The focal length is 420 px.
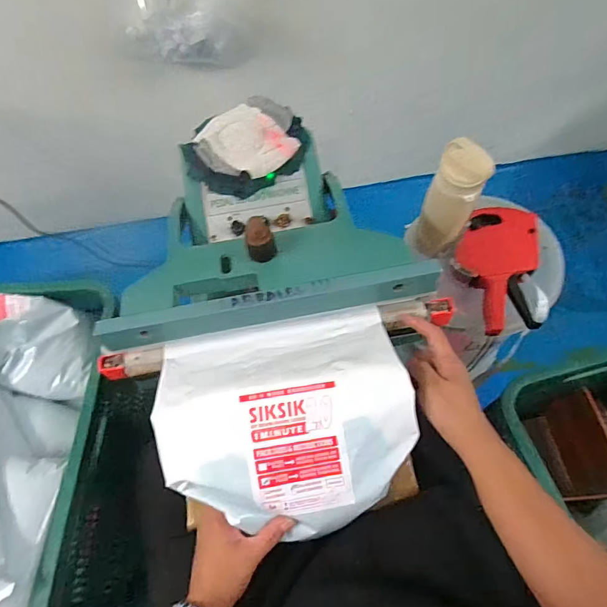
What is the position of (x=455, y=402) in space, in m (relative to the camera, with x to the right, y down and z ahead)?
(0.149, 0.096, 0.410)

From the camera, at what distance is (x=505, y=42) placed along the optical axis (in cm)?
136.8

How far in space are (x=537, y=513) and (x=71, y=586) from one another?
56.9 centimetres

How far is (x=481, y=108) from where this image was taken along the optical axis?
1538 millimetres

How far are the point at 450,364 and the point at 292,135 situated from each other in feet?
1.09

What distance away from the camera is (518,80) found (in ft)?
4.68

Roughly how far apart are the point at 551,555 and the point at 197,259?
1.401 feet

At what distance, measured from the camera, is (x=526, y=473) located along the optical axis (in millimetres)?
380

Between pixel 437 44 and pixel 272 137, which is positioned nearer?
pixel 272 137

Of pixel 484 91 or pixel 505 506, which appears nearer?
pixel 505 506

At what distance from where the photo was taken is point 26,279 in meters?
1.33

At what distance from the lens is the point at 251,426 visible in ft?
1.32

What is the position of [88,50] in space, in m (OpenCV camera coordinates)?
(-0.524, -0.618, 1.017)

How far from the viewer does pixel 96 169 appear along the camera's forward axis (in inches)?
48.81

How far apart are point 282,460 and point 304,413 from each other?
4.9cm

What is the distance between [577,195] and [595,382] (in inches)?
34.13

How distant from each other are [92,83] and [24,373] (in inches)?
32.83

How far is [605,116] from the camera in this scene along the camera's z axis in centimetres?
135.7

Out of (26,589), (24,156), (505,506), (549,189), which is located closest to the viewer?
(505,506)

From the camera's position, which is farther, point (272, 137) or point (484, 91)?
point (484, 91)

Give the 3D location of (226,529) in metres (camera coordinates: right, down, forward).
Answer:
(-0.079, 0.231, 0.426)

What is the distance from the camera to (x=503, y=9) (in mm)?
1318

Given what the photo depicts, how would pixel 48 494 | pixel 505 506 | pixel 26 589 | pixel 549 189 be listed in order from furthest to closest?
pixel 549 189 → pixel 48 494 → pixel 26 589 → pixel 505 506
